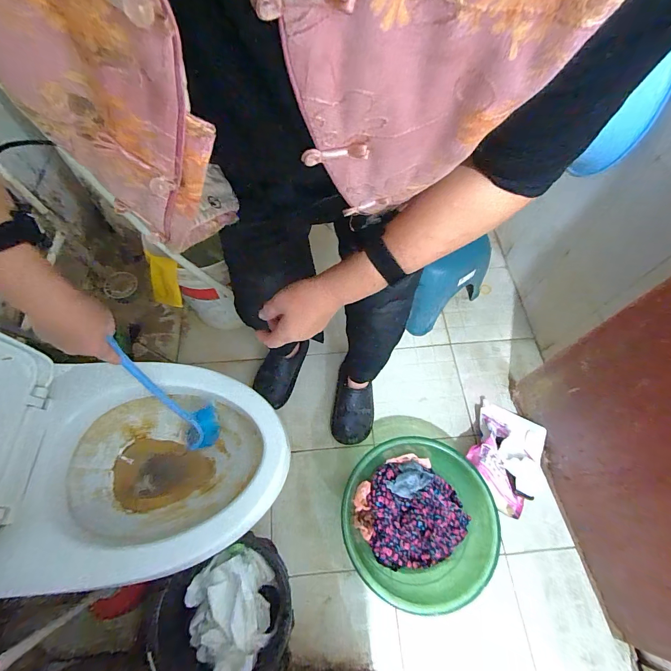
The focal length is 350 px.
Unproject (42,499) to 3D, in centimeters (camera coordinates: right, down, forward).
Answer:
(-49.6, 27.7, 58.7)

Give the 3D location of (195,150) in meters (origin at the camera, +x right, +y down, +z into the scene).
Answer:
(-0.076, -0.102, 0.190)

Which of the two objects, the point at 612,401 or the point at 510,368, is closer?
the point at 612,401

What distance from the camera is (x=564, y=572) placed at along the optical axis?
856 millimetres

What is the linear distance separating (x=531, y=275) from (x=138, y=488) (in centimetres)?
128.1

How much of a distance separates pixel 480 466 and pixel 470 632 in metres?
0.379

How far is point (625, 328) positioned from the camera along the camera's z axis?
705 mm

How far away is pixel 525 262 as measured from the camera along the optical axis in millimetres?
1195

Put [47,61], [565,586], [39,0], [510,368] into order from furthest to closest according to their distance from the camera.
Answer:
[510,368] → [565,586] → [47,61] → [39,0]

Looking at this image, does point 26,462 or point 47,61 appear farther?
point 26,462

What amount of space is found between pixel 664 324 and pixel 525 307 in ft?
1.901

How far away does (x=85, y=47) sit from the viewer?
157 millimetres

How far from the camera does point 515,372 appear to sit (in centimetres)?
110.8

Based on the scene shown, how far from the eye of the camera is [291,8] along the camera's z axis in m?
0.150

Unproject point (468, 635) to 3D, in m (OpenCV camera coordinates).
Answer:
(0.314, 0.709, 0.821)

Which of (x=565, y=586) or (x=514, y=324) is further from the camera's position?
(x=514, y=324)

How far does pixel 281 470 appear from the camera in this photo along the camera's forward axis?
0.633m

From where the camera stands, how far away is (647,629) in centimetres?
71.8

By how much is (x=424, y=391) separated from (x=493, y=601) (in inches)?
21.42

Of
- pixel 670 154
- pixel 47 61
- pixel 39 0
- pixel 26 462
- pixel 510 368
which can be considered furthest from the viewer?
pixel 510 368

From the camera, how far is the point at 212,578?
2.257ft

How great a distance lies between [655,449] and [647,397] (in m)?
0.103

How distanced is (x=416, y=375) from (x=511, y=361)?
0.314 meters
